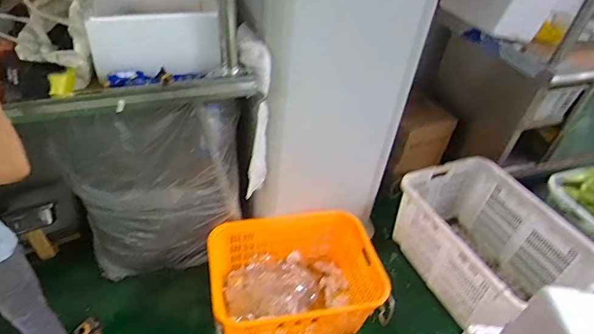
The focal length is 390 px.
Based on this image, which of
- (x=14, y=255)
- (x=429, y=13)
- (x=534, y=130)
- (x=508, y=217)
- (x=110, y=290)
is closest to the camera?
(x=14, y=255)

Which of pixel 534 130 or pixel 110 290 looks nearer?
pixel 110 290

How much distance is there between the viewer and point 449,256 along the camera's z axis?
1597 millimetres

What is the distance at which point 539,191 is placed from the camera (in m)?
1.999

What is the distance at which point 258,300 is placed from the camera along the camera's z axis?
1.525 metres

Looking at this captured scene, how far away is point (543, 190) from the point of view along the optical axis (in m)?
1.993

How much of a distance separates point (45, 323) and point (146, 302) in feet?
1.756

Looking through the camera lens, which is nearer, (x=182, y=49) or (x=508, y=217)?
(x=182, y=49)

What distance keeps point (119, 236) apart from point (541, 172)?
1.973 meters

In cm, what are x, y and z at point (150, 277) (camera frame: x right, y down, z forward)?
(-65.9, 49.6, 171.4)

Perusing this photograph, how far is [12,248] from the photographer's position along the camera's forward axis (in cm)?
99.1

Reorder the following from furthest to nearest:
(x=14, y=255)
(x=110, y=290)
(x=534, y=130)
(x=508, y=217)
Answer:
1. (x=534, y=130)
2. (x=508, y=217)
3. (x=110, y=290)
4. (x=14, y=255)

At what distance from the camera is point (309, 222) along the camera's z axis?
167.0 cm

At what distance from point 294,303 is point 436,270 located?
609mm

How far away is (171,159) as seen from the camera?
1.255 m

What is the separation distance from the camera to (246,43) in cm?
107.3

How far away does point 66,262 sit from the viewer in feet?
5.199

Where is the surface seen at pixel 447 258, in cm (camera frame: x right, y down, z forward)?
(58.0, 35.8, 161.2)

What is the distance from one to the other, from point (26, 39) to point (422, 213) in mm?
1528

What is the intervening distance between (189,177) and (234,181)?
0.162m

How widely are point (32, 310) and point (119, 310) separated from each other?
52.3cm

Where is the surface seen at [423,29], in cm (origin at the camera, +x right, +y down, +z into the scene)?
(44.6, -49.4, 145.9)
